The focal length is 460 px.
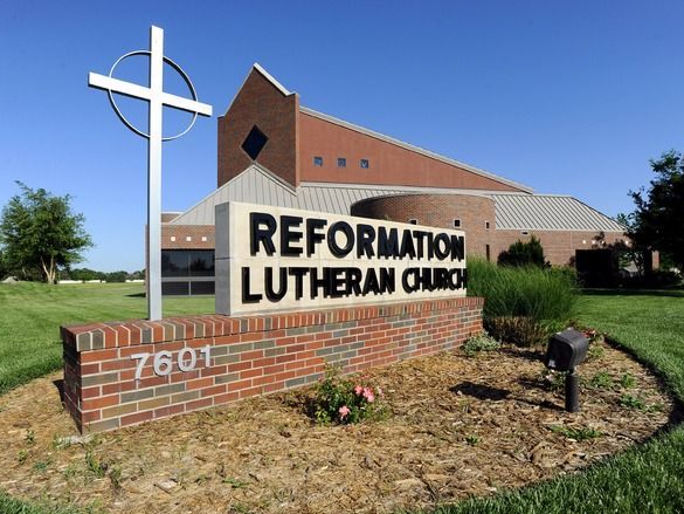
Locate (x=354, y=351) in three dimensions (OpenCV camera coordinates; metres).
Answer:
(0.17, 1.22, 5.91)

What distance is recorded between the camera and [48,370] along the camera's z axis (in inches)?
246

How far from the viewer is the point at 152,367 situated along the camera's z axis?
414 cm

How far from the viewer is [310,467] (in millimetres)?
3167

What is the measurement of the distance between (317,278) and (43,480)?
11.5 feet

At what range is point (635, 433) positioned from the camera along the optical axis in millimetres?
3738

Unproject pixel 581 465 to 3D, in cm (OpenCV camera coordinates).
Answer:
(167, 145, 318)

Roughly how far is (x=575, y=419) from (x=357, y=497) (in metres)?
2.38

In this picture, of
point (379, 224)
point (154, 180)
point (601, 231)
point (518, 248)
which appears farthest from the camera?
point (601, 231)

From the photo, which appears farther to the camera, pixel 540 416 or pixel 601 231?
pixel 601 231

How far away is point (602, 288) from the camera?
32.8 meters

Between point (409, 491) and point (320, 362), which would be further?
point (320, 362)

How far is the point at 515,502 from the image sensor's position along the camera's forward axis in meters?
2.58

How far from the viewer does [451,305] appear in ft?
24.8

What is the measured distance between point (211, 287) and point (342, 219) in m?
22.7

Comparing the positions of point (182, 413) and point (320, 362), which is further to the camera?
point (320, 362)

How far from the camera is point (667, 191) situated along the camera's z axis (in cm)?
2548

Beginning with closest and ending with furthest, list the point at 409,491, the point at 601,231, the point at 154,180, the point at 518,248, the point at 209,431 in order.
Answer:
the point at 409,491
the point at 209,431
the point at 154,180
the point at 518,248
the point at 601,231

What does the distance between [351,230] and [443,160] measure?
3759cm

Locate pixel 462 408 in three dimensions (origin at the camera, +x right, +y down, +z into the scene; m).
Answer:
(1.17, 1.46, 4.44)

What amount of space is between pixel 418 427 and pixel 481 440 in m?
0.53

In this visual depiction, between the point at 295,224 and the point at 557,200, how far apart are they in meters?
41.1

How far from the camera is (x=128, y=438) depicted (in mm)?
3724
